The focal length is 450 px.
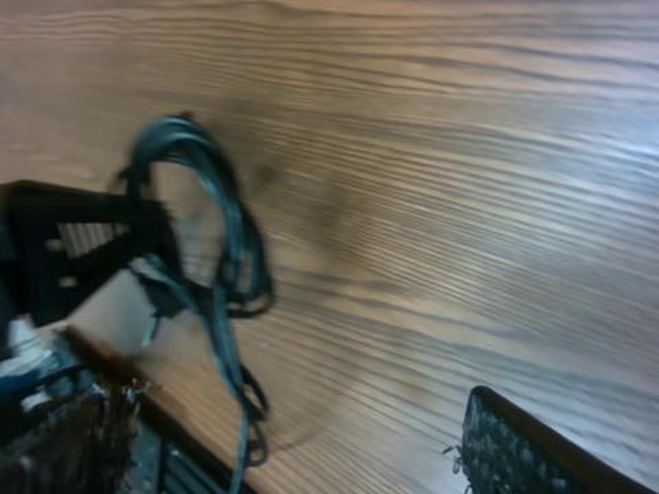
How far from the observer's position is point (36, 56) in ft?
1.746

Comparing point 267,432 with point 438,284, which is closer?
point 438,284

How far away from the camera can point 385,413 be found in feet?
0.899

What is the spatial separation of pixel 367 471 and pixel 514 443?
0.787 ft

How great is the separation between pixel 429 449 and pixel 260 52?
277mm

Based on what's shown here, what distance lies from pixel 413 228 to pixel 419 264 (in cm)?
2.0

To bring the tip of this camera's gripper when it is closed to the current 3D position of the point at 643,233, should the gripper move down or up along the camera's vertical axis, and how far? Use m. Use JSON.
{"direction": "up", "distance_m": 0.040}

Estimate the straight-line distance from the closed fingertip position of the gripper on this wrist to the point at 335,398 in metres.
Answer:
0.211

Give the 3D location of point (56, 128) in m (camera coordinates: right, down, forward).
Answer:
(-0.327, -0.142, 0.512)

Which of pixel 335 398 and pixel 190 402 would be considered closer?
pixel 335 398

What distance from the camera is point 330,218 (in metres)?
0.285

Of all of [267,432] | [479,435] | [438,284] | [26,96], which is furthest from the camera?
[26,96]

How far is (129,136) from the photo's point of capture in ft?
1.367

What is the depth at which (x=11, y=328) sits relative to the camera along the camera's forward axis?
197 mm

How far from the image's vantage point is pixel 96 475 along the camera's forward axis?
7.9 centimetres

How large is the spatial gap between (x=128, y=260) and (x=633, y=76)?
0.254m

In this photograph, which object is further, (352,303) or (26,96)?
(26,96)

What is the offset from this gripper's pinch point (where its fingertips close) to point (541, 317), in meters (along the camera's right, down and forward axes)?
(0.106, -0.001, 0.122)

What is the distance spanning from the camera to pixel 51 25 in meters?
0.498

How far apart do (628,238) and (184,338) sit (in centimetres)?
33.5

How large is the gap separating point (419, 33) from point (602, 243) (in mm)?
139

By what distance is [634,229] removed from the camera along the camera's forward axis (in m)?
0.193

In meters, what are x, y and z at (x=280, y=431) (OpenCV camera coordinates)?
(-0.037, 0.137, 0.330)

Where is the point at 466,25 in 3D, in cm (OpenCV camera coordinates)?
(6.8, -11.1, 22.5)

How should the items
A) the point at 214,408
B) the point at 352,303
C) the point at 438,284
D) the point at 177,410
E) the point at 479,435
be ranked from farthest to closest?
the point at 177,410
the point at 214,408
the point at 352,303
the point at 438,284
the point at 479,435

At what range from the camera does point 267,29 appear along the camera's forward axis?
302 mm

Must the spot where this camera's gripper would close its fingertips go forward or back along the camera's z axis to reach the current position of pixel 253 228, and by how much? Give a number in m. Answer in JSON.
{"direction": "forward", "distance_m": 0.113}
